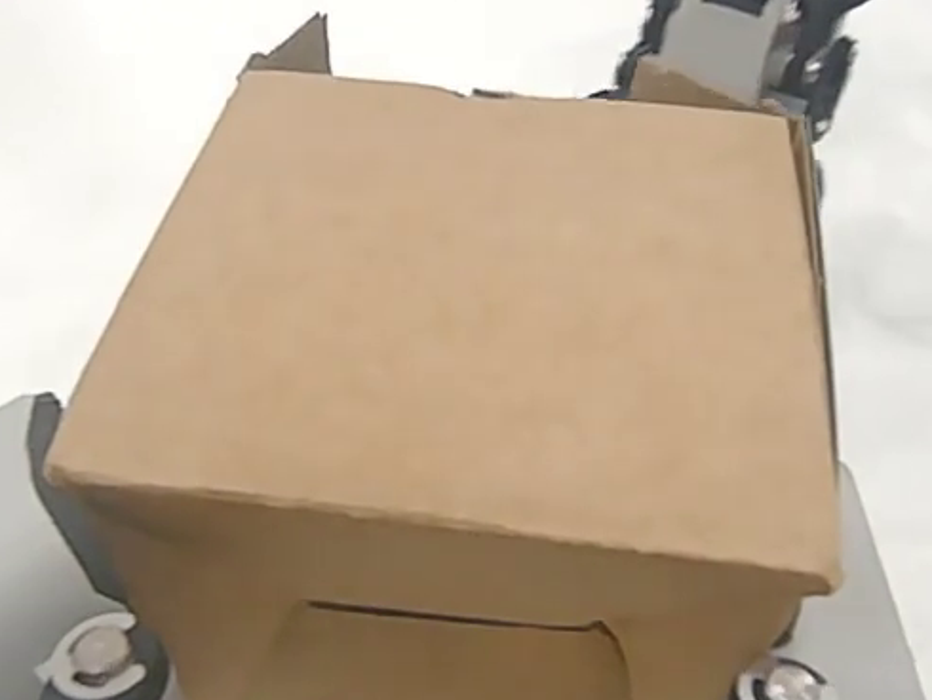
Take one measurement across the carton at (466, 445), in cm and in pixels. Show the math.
Real size ≈ 8.2 cm
Opposite edges: (65, 408), (837, 481)
Size in pixels = √((837 − 65)² + (481 − 408)²) = 775 px
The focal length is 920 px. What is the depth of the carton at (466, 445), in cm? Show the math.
Distance = focal length × real size ÷ size in pixels = 920 × 8.2 ÷ 775 = 9.7 cm
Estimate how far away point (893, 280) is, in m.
0.312
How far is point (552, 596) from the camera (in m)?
0.097
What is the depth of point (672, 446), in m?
0.097
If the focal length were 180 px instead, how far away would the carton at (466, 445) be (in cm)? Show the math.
Distance = focal length × real size ÷ size in pixels = 180 × 8.2 ÷ 775 = 1.9 cm
